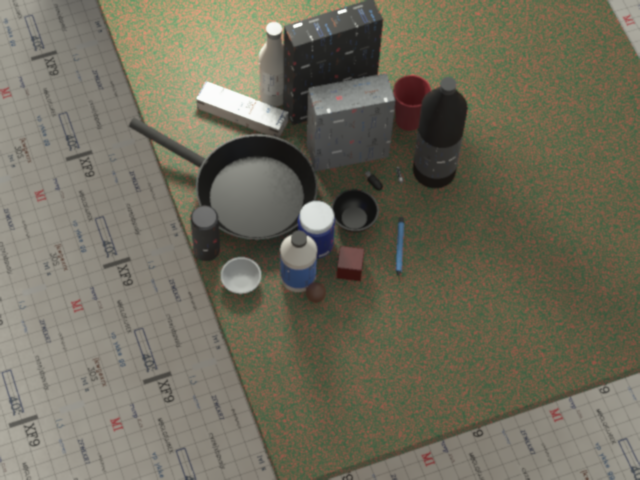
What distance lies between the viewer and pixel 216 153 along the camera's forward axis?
10.920ft

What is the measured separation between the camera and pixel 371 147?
3.329 metres

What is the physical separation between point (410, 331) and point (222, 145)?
0.536 meters

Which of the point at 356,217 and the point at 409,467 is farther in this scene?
the point at 409,467

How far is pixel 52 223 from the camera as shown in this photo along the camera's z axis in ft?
14.290

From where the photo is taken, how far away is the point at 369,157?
3362 mm

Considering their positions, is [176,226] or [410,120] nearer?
[410,120]

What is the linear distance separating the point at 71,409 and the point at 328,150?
46.66 inches

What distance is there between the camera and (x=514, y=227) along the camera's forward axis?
3308 mm

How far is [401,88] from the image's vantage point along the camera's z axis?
3.367 m

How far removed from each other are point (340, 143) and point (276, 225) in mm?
205

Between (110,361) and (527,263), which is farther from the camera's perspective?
(110,361)

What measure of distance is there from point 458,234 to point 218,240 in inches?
18.80

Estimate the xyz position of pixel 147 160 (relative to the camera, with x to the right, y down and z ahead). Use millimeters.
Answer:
(-461, -213, 4454)

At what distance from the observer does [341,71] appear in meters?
3.304

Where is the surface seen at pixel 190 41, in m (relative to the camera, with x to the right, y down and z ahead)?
(-0.272, -0.417, 3.503)

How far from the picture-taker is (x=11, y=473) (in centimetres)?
402.5
